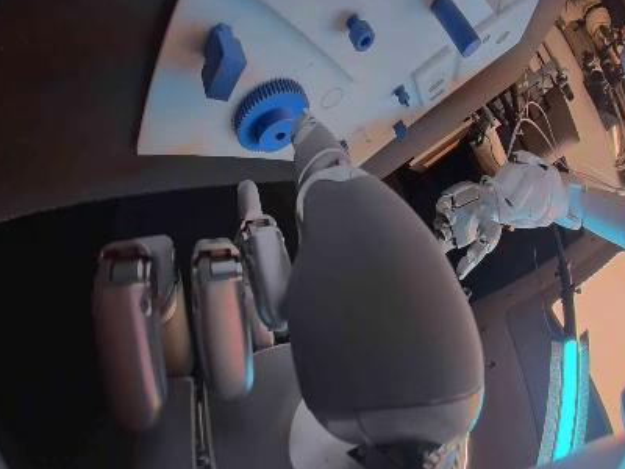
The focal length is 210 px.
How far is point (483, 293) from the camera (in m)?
2.535
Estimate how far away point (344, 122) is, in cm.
23.8
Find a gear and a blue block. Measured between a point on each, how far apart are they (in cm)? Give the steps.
Gear: pixel (271, 114), depth ~ 14.1 cm
Blue block: pixel (222, 57), depth ~ 7.5 cm
Difference across the image ~ 1.0 cm
Depth difference = 14.1 - 7.5 = 6.6 cm
Straight-line distance = sqrt(difference across the image**2 + depth difference**2) = sqrt(1.0**2 + 6.6**2) = 6.7 cm
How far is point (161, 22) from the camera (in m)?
0.070
